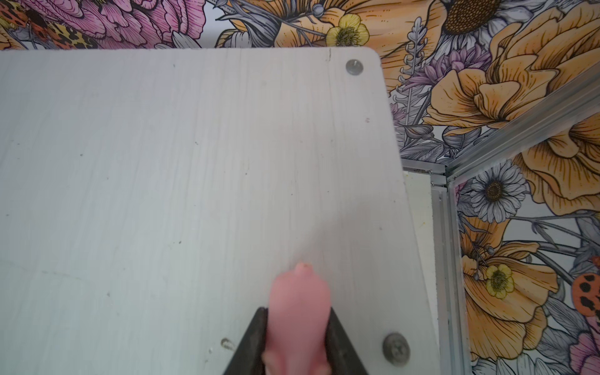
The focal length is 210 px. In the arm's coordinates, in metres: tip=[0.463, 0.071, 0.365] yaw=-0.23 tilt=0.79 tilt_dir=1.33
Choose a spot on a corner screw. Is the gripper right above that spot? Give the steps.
Corner screw: at (397, 350)
Where the gripper would land: (291, 318)
Gap right in the picture ≈ 0.047 m
Gap up in the picture ≈ -0.014 m
Picture right, in the arm's axes = (cos(yaw), sin(yaw)) = (cos(-0.23), sin(-0.23)) = (0.974, -0.228)
Picture up, in the arm's axes = (-sin(yaw), cos(yaw)) = (0.228, 0.974)
Move = gap right × picture right + gap up × picture up = 0.047 × (0.974, -0.228) + (-0.014) × (0.228, 0.974) = (0.043, -0.024) m
Goal = tip + move = (0.463, 0.071) + (0.043, -0.024) = (0.506, 0.047) m
Length of the move = √(0.043² + (-0.024)²) = 0.049 m
Lined up (within 0.02 m)? 0.049 ≥ 0.02, so no
